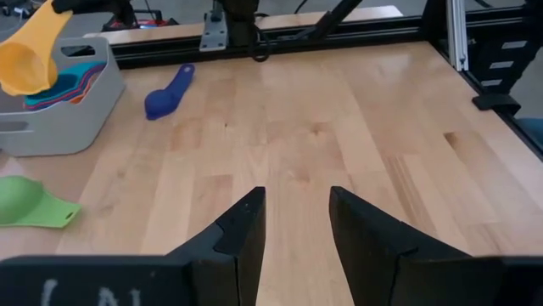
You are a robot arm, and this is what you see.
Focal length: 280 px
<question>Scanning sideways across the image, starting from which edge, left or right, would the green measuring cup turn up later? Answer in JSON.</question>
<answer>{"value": "right"}</answer>
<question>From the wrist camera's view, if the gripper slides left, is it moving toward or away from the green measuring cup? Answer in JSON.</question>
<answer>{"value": "toward"}</answer>
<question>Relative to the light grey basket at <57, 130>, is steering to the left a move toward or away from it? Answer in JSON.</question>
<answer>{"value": "toward"}</answer>
